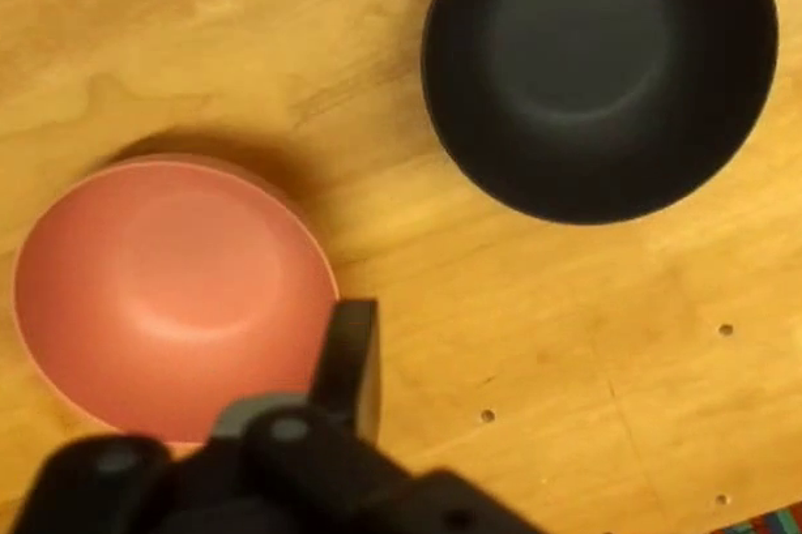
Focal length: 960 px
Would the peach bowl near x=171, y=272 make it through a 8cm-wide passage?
No
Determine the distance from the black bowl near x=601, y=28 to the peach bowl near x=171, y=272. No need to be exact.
28cm
